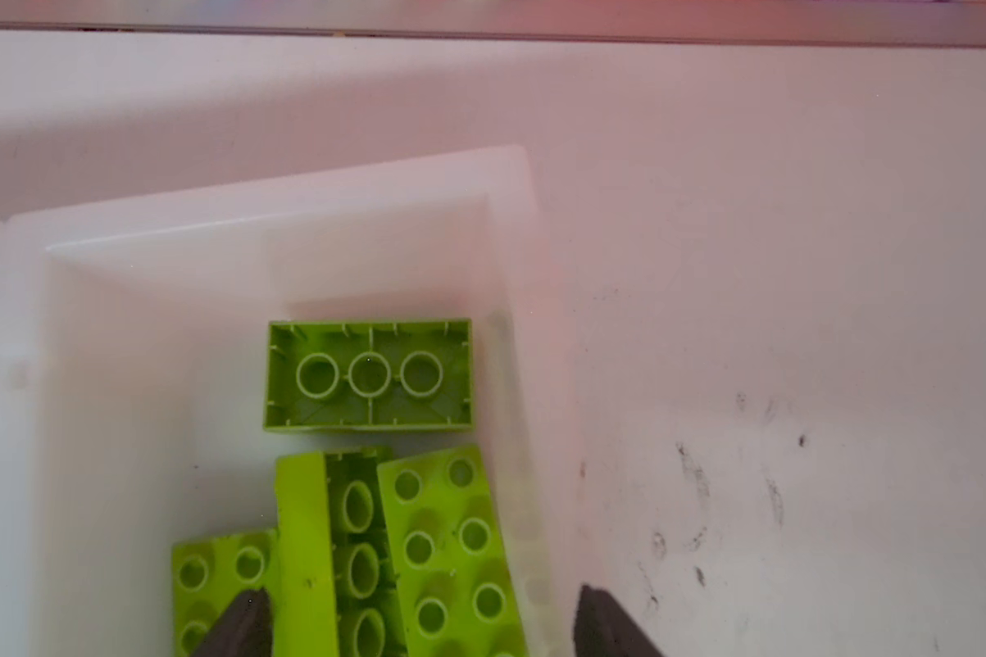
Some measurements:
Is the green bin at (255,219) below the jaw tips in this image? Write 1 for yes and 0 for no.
0

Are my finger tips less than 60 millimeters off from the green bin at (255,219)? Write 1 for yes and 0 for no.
0

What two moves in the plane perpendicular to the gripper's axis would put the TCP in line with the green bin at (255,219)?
34 millimeters left, 48 millimeters up

